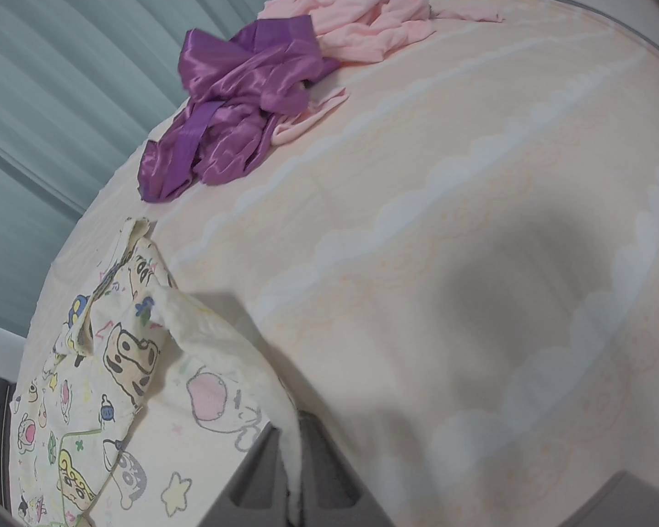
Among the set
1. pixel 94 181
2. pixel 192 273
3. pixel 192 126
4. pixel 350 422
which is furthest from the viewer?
pixel 94 181

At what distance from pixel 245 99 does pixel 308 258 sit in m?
0.142

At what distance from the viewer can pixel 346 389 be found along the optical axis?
6.9cm

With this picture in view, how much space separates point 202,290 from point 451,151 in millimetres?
144

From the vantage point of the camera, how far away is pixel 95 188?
922 mm

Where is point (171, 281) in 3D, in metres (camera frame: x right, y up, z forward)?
(-0.101, -0.009, 0.131)

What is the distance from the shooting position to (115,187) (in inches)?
19.36

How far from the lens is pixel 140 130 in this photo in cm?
91.4

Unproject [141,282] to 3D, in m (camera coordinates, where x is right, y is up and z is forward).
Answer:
(-0.134, -0.010, 0.136)

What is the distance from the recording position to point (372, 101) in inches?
6.14

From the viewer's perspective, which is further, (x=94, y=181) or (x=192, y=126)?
(x=94, y=181)

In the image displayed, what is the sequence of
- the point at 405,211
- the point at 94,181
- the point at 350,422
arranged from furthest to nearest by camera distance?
1. the point at 94,181
2. the point at 405,211
3. the point at 350,422

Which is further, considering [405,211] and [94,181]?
[94,181]

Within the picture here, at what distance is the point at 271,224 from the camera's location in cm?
12.2

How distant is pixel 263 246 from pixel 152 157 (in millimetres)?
249

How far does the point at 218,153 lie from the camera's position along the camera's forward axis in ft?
0.518

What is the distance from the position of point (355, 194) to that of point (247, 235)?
0.060 m

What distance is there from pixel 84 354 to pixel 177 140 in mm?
207

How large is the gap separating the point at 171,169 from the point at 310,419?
217mm

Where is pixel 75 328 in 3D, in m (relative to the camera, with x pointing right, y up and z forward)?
(-0.244, -0.056, 0.141)

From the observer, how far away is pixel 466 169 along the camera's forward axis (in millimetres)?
98

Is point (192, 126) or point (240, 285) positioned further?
point (192, 126)

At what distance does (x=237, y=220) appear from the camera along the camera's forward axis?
5.33 inches
